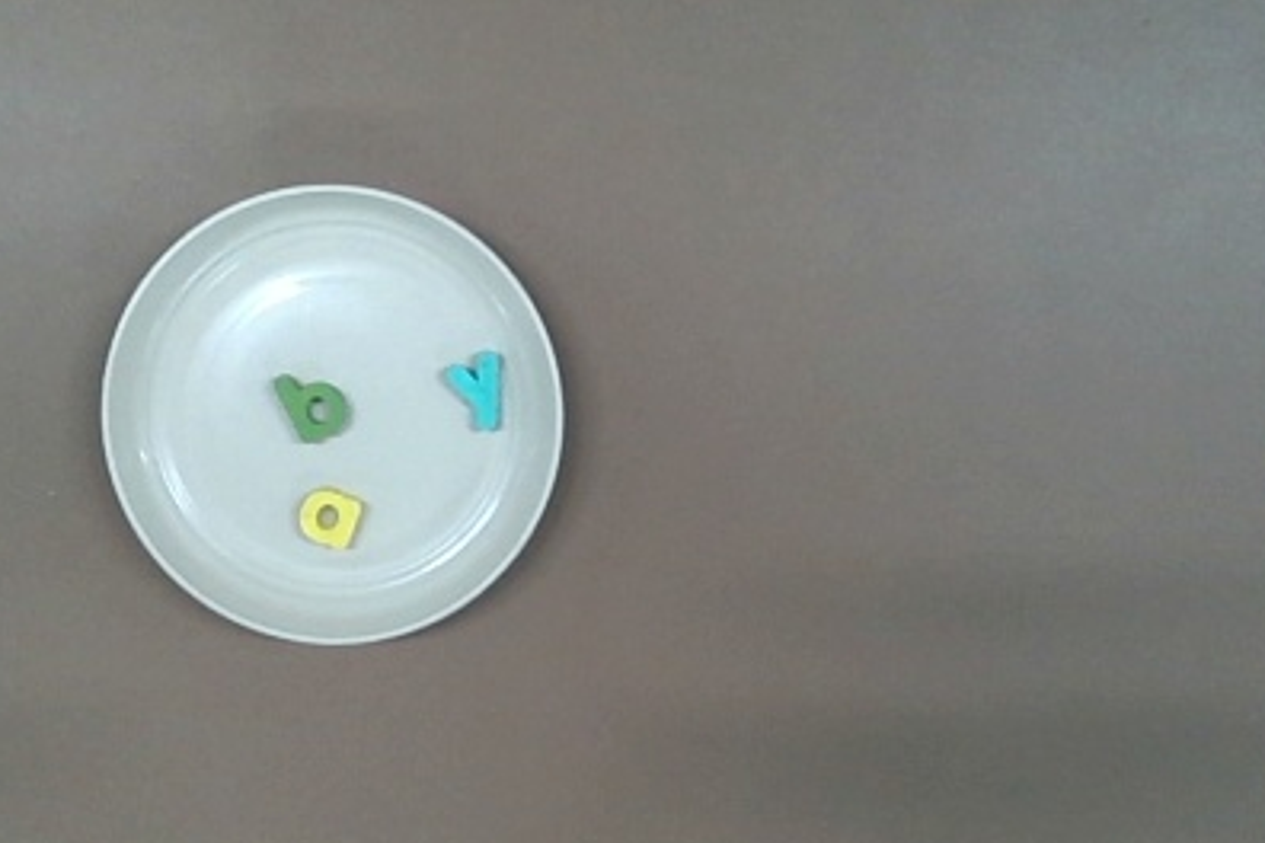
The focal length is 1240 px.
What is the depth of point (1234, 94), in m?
0.527
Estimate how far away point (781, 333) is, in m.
0.546
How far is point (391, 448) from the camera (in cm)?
55.3
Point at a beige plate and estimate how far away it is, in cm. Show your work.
Pixel: (253, 282)
Opposite edges: (100, 415), (563, 415)
Size in pixels = 563 - 100 = 463 px
Real size ≈ 20.0 cm
Distance = focal length * real size / size in pixels = 1240 * 20.0 / 463 = 53.6 cm
